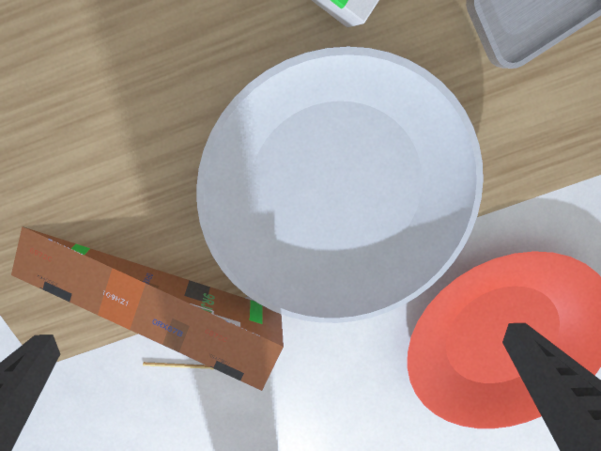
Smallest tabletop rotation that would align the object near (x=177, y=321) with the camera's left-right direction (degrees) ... 23°
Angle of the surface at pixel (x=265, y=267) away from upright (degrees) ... 63°
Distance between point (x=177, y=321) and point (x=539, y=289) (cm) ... 28.4 cm
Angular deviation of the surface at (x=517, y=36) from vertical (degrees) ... 90°
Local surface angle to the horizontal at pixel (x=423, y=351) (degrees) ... 22°
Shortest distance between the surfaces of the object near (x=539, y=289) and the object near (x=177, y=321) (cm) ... 10.2 cm
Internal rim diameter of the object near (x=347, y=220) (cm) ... 18.0 cm
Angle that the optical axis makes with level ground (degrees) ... 68°
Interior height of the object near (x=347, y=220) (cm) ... 2.4 cm
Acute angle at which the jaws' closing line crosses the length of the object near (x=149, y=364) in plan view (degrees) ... 7°
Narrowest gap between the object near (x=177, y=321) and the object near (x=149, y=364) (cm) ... 1.0 cm
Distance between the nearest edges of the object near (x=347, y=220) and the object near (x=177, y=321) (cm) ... 1.2 cm
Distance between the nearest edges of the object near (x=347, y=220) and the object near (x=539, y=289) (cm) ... 1.6 cm
